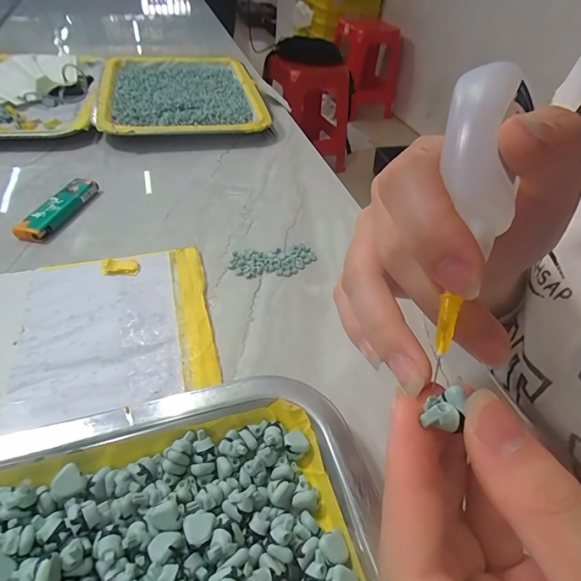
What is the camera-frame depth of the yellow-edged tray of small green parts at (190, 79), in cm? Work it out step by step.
Edges: (91, 116), (271, 116)
Physical span across the line of sight ≈ 23.2 cm
Apparent span = 271 − 91 = 180 px
Focal length ≈ 390 px
Depth = focal length × physical span / apparent span = 390 × 23.2 / 180 = 50.3 cm
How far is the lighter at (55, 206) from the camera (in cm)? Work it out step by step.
Edges: (21, 240), (94, 181)
Physical span across the line of sight ≈ 7.7 cm
Apparent span = √((94 − 21)² + (240 − 181)²) = 94 px
Depth = focal length × physical span / apparent span = 390 × 7.7 / 94 = 31.9 cm
